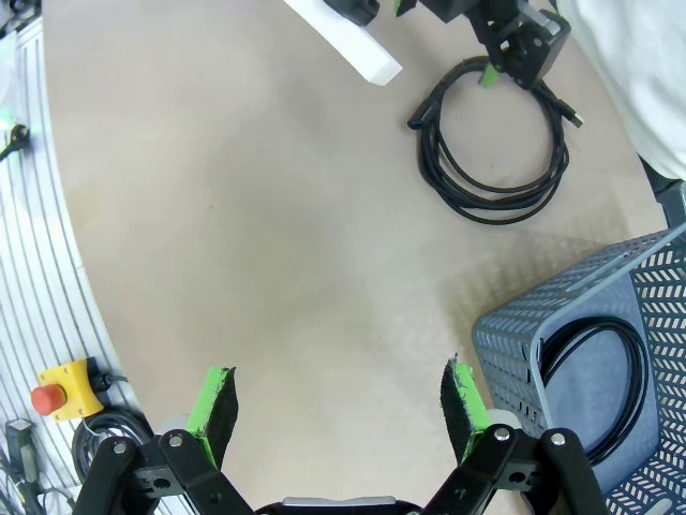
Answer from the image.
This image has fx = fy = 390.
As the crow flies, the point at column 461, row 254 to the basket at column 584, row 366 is 18 centimeters.
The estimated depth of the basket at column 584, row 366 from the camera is 33 centimeters.
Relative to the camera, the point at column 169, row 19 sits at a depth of 33 centimeters.
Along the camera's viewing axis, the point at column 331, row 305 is 33 centimeters out.
